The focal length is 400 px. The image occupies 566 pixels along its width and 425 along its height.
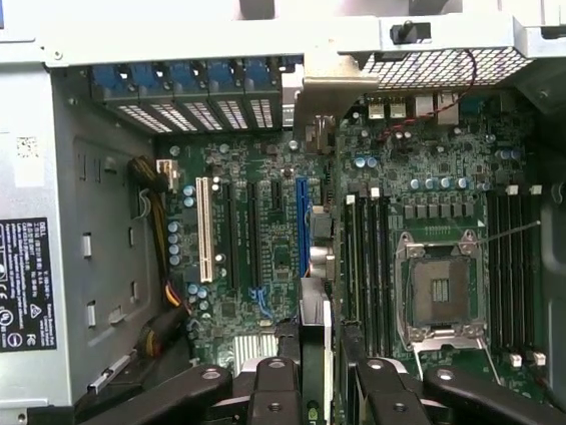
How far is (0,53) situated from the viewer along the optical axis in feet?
0.62

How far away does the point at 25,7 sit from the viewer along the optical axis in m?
0.36

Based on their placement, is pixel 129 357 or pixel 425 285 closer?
pixel 129 357

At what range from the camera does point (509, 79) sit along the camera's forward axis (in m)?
0.28

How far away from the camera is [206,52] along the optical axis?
0.615 feet

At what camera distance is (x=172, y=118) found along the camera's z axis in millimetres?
279

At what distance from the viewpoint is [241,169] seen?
1.100 ft

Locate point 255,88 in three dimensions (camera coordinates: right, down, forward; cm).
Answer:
(-1.5, -7.1, 22.7)

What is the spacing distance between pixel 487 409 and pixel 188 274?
276mm

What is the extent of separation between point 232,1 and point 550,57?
0.26 metres

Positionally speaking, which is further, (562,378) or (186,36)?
(562,378)

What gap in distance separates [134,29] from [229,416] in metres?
0.17

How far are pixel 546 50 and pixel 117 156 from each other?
25.9 centimetres

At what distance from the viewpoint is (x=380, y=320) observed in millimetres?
333

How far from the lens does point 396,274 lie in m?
0.33

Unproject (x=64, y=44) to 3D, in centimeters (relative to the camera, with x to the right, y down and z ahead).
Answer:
(-10.2, -7.8, 18.7)

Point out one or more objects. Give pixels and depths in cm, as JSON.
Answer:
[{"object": "processor socket", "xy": [436, 293], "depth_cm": 33.4}, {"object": "gpu", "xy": [317, 318], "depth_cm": 14.0}, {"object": "motherboard", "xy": [266, 233], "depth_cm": 33.5}]
